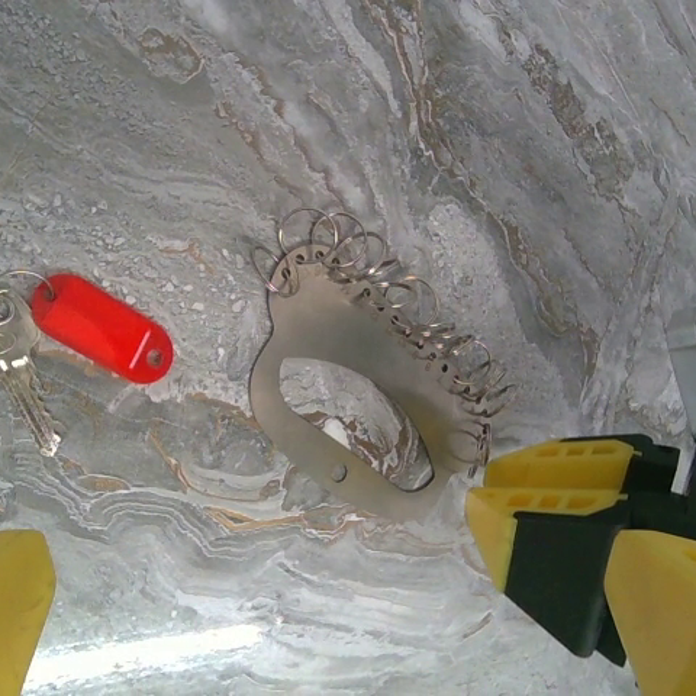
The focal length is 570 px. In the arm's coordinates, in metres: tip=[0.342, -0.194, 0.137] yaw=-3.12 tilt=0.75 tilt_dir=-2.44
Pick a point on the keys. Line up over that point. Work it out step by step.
Keys: pixel (2, 355)
Going straight down, the gripper lands at: (117, 450)
Gap right in the image ≈ -0.034 m
Gap up in the image ≈ 0.033 m
Image right, in the arm's axes = (cos(yaw), sin(yaw)) = (cos(-3.12), sin(-3.12)) = (-1.000, -0.022)
Image up, in the arm's axes = (-sin(yaw), cos(yaw)) = (0.022, -1.000)
Move = gap right × image right + gap up × image up = -0.034 × (-1.000, -0.022) + 0.033 × (0.022, -1.000) = (0.035, -0.032) m
Target = tip + move = (0.342, -0.194) + (0.035, -0.032) = (0.377, -0.226) m
Length of the move = √(0.035² + (-0.032)²) = 0.047 m
Lined up already (within 0.02 m)? 0.047 ≥ 0.02, so no
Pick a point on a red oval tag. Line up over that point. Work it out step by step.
Red oval tag: pixel (108, 326)
Going straight down, the gripper lands at: (117, 450)
Gap right in the image ≈ -0.004 m
Gap up in the image ≈ 0.042 m
Image right, in the arm's axes = (cos(yaw), sin(yaw)) = (cos(-3.12), sin(-3.12)) = (-1.000, -0.022)
Image up, in the arm's axes = (-sin(yaw), cos(yaw)) = (0.022, -1.000)
Move = gap right × image right + gap up × image up = -0.004 × (-1.000, -0.022) + 0.042 × (0.022, -1.000) = (0.005, -0.042) m
Target = tip + move = (0.342, -0.194) + (0.005, -0.042) = (0.347, -0.236) m
Length of the move = √(0.005² + (-0.042)²) = 0.042 m
Lined up already (within 0.02 m)? 0.042 ≥ 0.02, so no
